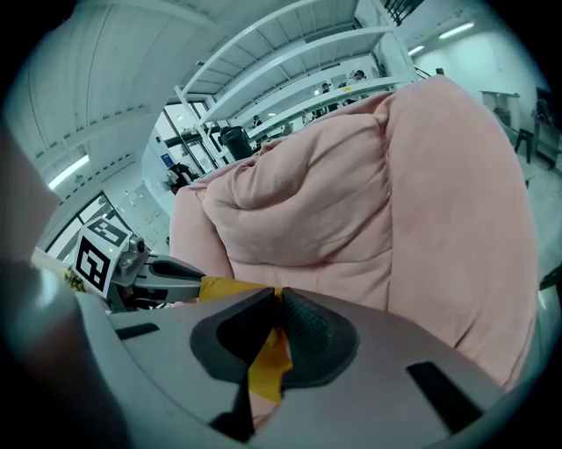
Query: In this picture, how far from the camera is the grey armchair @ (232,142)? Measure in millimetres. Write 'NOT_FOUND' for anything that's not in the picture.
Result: NOT_FOUND
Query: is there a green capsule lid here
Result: no
Query: Locate an armchair and estimate the distance from the camera (millimetres). Write 'NOT_FOUND' for anything that's not in the picture.
Result: (316,175), 162 mm
